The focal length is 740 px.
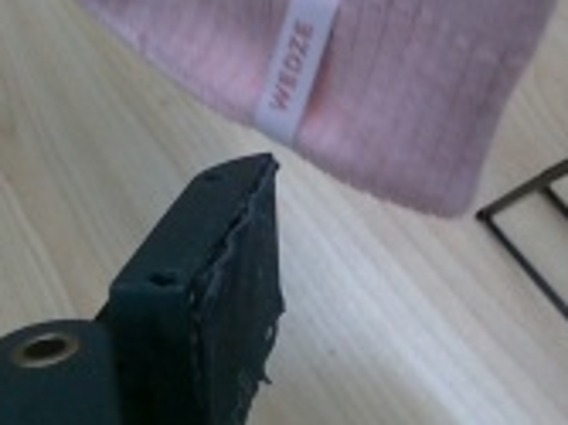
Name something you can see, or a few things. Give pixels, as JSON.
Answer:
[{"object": "small white label", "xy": [297, 62]}]

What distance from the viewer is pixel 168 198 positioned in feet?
1.149

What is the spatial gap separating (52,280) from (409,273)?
0.152 meters

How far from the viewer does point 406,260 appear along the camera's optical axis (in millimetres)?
314

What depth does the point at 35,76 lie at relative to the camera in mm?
406

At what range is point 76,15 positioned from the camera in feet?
1.412

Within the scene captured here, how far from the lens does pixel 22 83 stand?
406mm

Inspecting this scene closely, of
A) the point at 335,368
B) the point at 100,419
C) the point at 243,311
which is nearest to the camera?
the point at 100,419

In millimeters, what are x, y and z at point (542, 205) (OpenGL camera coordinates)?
(115, 3, -316)

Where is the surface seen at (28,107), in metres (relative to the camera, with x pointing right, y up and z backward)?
(-0.127, 0.054, -0.396)

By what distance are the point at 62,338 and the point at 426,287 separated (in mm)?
247

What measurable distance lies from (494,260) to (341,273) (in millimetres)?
65

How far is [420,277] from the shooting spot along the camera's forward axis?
308mm

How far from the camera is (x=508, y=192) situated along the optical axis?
12.79 inches

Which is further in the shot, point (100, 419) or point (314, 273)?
point (314, 273)

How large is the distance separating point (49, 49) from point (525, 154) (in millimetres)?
260

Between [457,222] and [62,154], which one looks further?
[62,154]

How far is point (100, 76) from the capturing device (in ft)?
1.314
